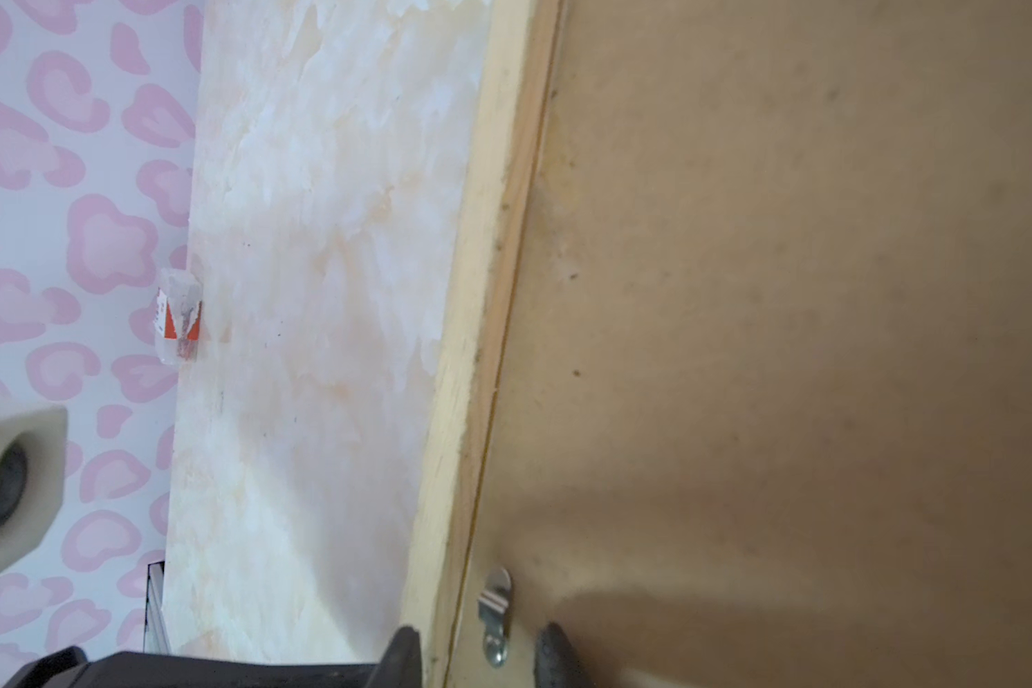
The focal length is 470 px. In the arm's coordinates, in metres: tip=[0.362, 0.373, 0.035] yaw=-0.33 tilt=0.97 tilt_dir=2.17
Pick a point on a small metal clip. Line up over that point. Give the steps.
Small metal clip: at (496, 598)
Spot straight below the gripper: (534, 624)
Gap right in the image ~ -0.011 m
Gap up in the image ~ 0.002 m
Image right, in the arm's axes = (cos(yaw), sin(yaw)) = (cos(-0.33), sin(-0.33)) = (0.946, -0.324)
Image up, in the arm's axes = (-sin(yaw), cos(yaw)) = (0.324, 0.946)
Move = gap right * image right + gap up * image up = -0.011 * (0.946, -0.324) + 0.002 * (0.324, 0.946) = (-0.010, 0.005) m
New position = tip + move = (0.362, 0.373) + (-0.010, 0.005) = (0.352, 0.378) m
Distance to move = sqrt((-0.010)**2 + 0.005**2) = 0.011 m
Lined up before moving (within 0.02 m)? 0.011 < 0.02, so yes
